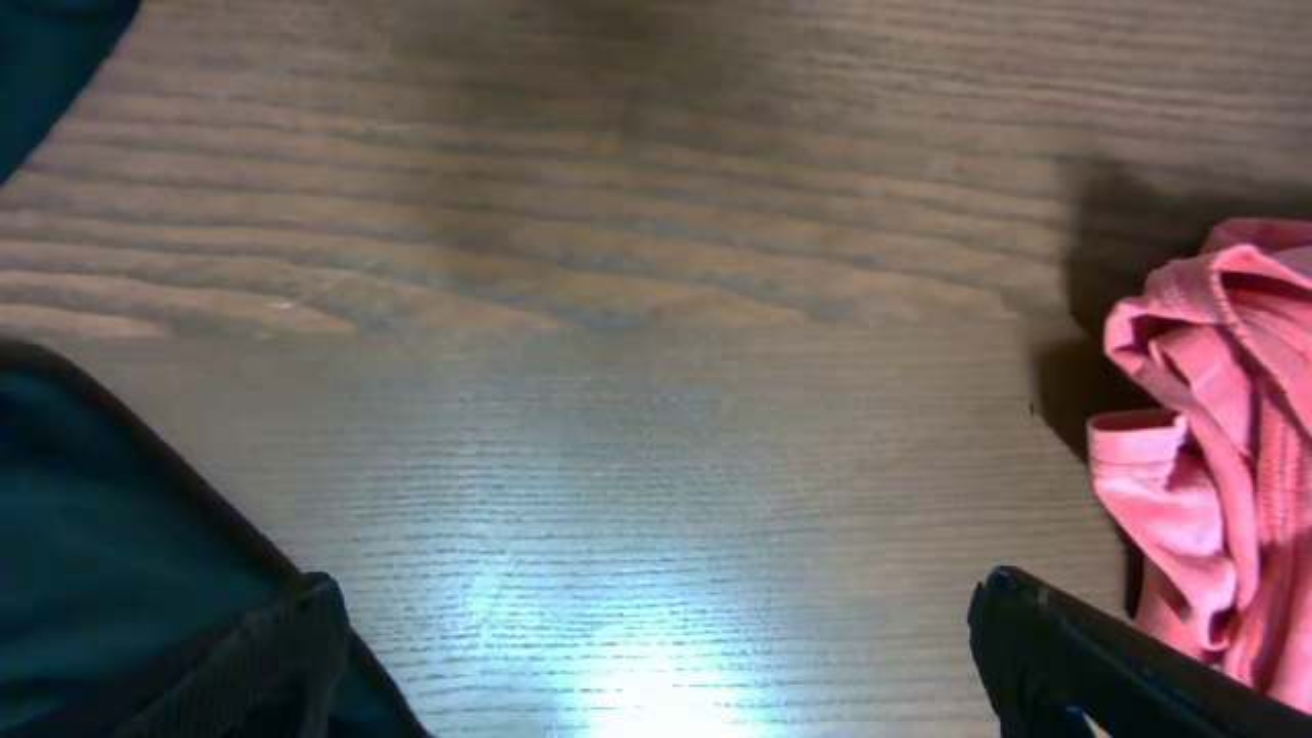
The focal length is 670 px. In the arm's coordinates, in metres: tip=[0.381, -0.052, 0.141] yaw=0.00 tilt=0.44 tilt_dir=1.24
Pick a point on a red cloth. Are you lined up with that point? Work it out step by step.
Red cloth: at (1200, 462)
Where the gripper would land: (596, 443)
Offset right in the image ≈ 0.205 m
Offset up in the image ≈ -0.002 m
Image right, in the arm's axes = (cos(yaw), sin(yaw)) = (cos(0.00), sin(0.00)) = (1.000, 0.000)
Image up, in the arm's axes = (-sin(yaw), cos(yaw)) = (0.000, 1.000)
Move = offset right * image right + offset up * image up = 0.205 * (1.000, 0.000) + (-0.002) * (0.000, 1.000) = (0.205, -0.002) m
New position = tip + move = (0.381, -0.052) + (0.205, -0.002) = (0.586, -0.054) m
Length of the move = sqrt(0.205^2 + (-0.002)^2) = 0.205 m
Lined up (within 0.02 m)? 0.205 >= 0.02, so no
